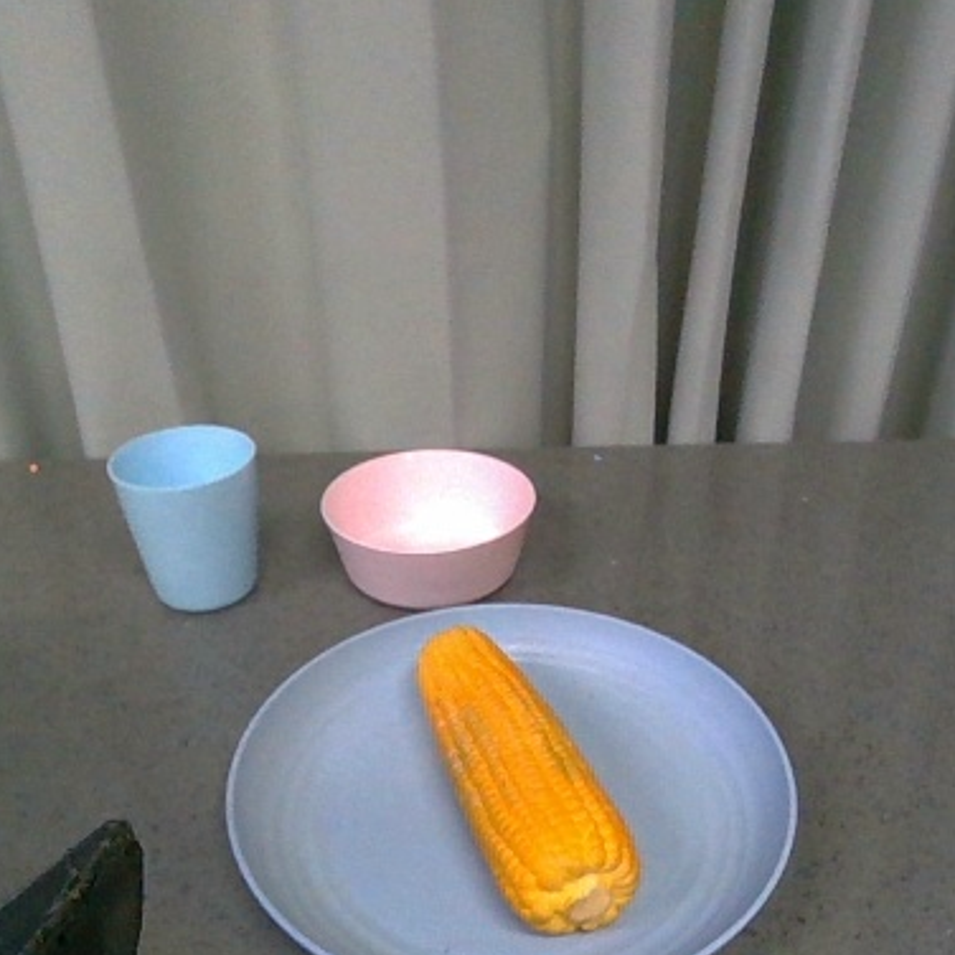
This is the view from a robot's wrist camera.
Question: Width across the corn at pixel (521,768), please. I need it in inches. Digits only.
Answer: 2.0

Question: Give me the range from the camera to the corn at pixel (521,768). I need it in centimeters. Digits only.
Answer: 37.5

